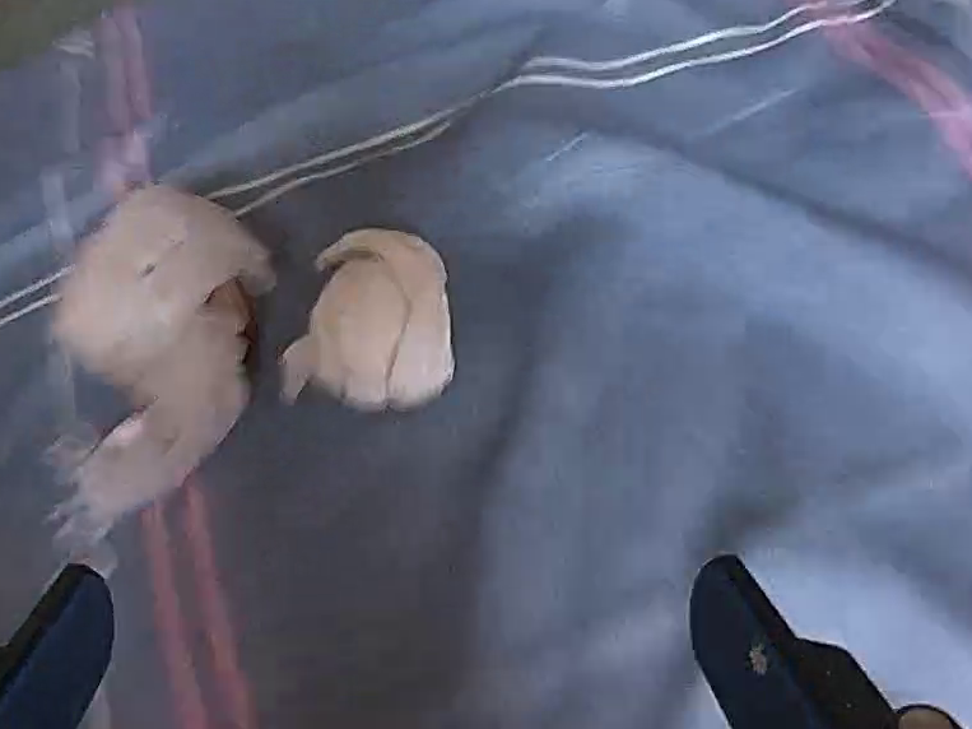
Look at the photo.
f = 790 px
If the smaller wad at 381,325 is going to bump into the larger wad at 164,319 by moving sideways, it has to move which way in the picture, left or right?
(A) right
(B) left
B
In a horizontally mirrored copy of this shot, the smaller wad at 381,325 sits on which side of the larger wad at 164,319, right or left?
(A) right
(B) left
B
